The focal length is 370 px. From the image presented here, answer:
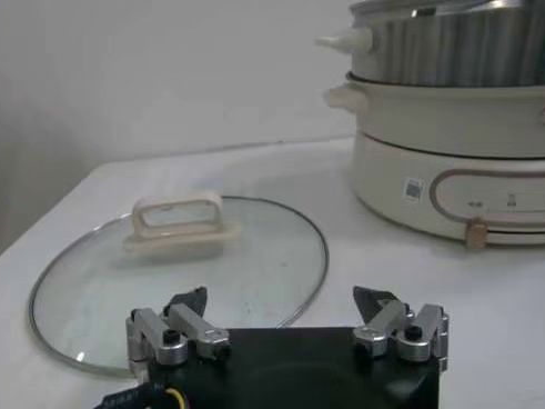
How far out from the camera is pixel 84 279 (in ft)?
1.142

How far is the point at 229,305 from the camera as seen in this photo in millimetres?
305

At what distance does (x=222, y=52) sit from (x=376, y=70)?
1.244 ft

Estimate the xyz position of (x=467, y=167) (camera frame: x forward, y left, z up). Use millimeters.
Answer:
(321, -170, 32)

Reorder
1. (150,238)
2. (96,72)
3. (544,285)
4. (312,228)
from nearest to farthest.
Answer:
(544,285) → (150,238) → (312,228) → (96,72)

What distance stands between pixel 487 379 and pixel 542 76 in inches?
8.57

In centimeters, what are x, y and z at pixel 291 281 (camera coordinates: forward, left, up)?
(32.7, -1.7, -6.9)

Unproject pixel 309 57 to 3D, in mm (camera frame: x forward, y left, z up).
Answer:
(668, -66, 268)

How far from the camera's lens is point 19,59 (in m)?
0.628

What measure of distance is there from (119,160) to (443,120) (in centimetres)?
60.1

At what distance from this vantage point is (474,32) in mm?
278

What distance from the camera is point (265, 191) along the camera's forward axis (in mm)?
514

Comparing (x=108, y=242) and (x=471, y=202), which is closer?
(x=471, y=202)

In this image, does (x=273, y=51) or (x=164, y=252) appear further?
(x=273, y=51)

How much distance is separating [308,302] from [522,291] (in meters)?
0.171

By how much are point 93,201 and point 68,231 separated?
0.089 m

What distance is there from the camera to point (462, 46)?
286 mm

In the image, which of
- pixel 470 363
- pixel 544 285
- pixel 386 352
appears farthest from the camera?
pixel 544 285

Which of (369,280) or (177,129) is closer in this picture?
(369,280)

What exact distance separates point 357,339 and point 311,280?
17.5cm

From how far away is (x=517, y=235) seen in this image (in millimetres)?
328

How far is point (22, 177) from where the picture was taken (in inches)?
28.05

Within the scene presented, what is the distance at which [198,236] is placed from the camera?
35.6 centimetres
